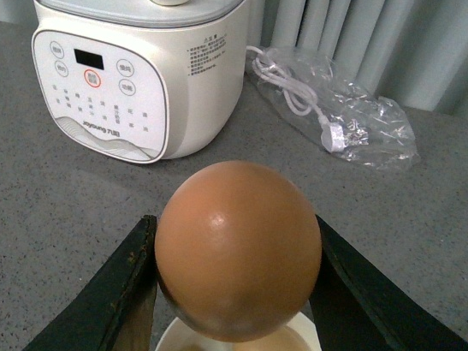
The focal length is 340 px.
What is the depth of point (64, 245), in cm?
30.9
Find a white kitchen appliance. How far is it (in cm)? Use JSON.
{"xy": [139, 36], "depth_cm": 27.2}
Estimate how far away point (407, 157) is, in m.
0.39
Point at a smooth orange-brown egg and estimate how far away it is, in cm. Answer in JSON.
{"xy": [239, 241], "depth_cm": 7.2}
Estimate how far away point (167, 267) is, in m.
0.08
